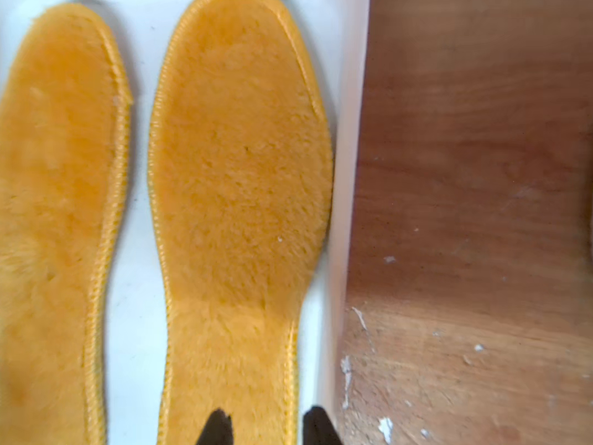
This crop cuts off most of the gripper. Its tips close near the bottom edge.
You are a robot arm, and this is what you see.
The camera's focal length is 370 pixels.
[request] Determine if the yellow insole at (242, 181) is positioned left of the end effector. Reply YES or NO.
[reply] YES
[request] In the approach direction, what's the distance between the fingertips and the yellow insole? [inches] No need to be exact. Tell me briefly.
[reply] Still 3 in.
